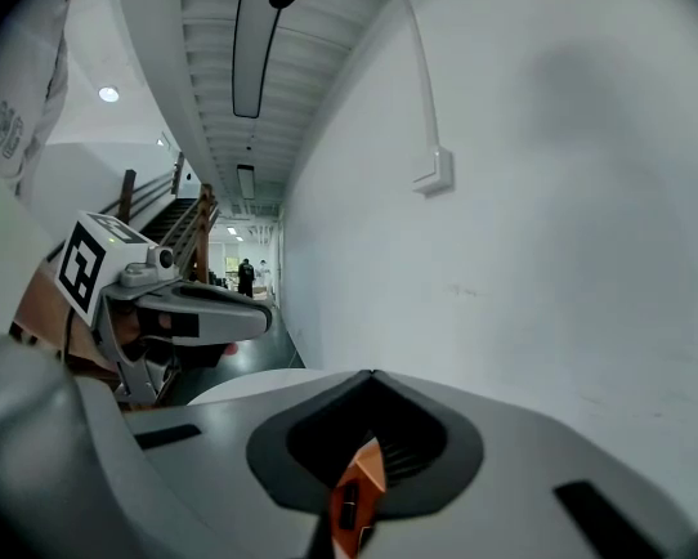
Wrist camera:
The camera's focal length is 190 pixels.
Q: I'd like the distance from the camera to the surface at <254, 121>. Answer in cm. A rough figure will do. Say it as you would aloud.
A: one hundred sixty-one centimetres
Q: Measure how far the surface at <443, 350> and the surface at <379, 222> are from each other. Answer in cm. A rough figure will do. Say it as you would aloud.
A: forty-three centimetres
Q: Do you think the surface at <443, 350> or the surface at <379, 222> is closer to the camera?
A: the surface at <443, 350>
